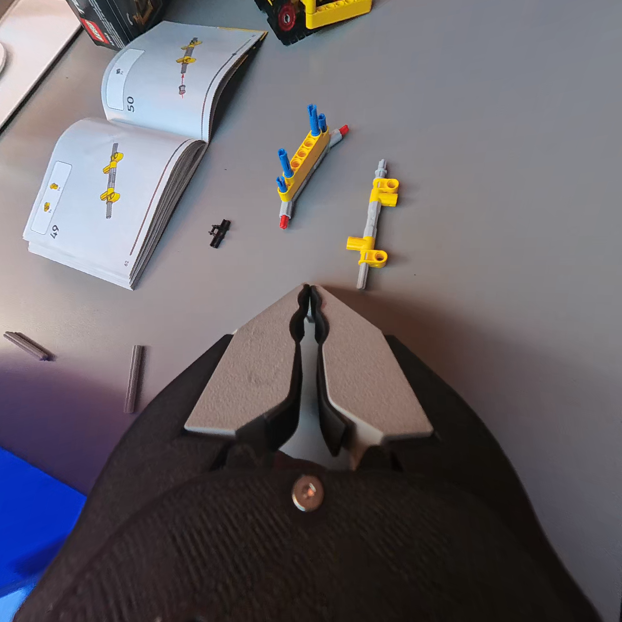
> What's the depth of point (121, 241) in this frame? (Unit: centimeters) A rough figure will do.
17 cm or so.
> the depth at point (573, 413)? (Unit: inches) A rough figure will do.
I'd estimate 5 in.
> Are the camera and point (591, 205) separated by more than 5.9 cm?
Yes
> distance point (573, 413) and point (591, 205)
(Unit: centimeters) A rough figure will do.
The distance is about 11 cm.
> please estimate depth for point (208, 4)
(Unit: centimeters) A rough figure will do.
Roughly 24 cm.
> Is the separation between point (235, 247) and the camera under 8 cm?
No
